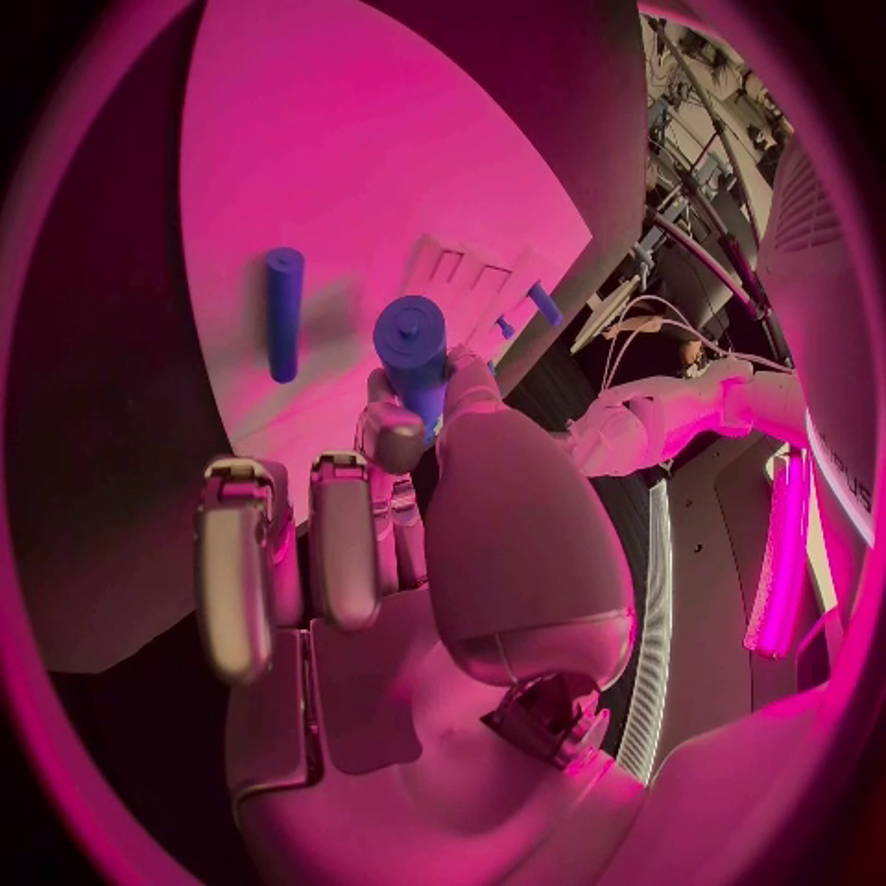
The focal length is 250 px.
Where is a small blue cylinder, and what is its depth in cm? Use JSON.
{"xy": [285, 266], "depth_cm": 6.8}
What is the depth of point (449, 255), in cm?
11.9
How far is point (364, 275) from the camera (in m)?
0.110
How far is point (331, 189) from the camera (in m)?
0.068
